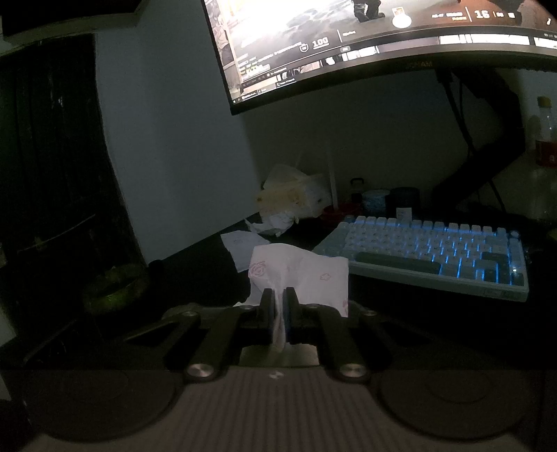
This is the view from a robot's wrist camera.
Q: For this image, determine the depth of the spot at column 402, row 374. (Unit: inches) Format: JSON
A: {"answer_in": 2.0}
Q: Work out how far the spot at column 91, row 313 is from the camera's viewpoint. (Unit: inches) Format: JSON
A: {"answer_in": 12.9}
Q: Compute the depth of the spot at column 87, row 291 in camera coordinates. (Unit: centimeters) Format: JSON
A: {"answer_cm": 36.7}
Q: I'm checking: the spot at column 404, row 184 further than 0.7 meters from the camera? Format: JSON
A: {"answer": false}
